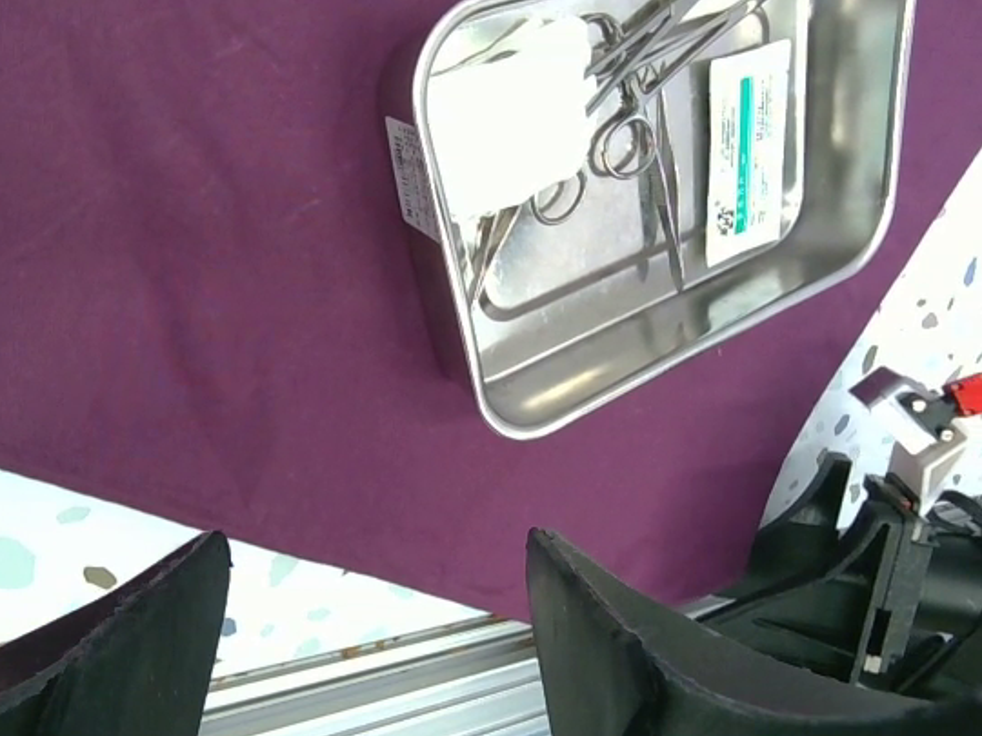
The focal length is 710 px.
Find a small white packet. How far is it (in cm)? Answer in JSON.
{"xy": [746, 82], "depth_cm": 31.9}
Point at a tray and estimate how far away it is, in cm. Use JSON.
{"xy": [581, 318], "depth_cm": 33.0}
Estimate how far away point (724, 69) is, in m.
0.31
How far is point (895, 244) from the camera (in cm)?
42.1
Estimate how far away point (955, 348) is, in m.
0.50
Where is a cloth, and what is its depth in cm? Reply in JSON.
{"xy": [120, 277], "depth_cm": 23.3}
